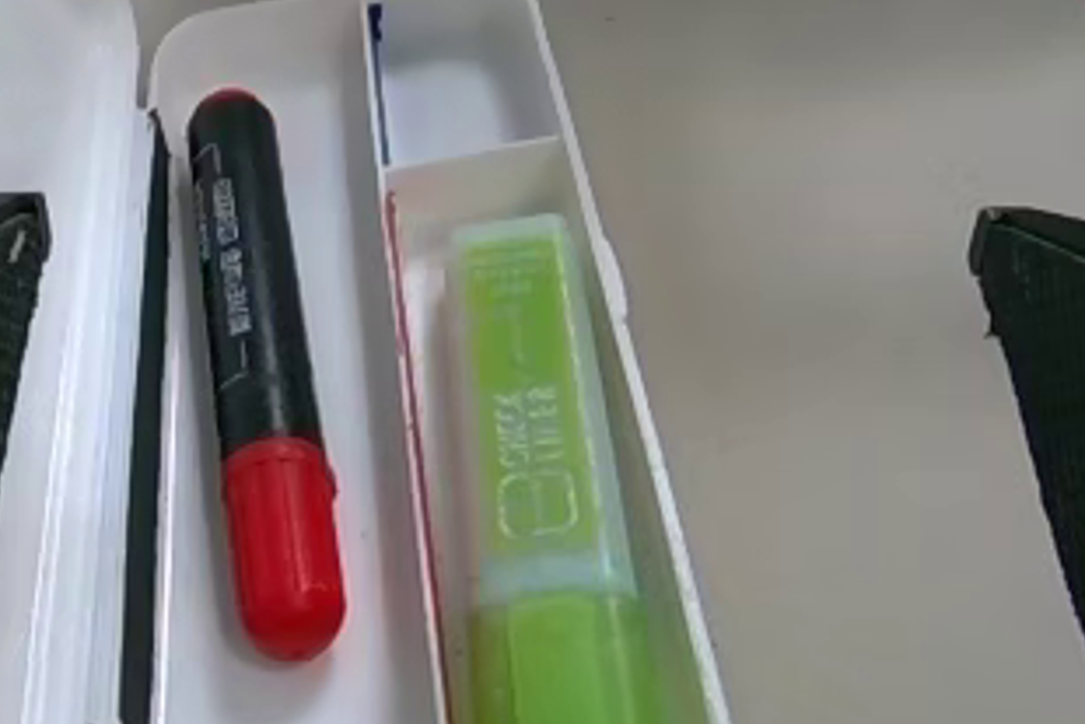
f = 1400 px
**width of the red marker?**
0.016 meters

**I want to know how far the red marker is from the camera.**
0.216 meters

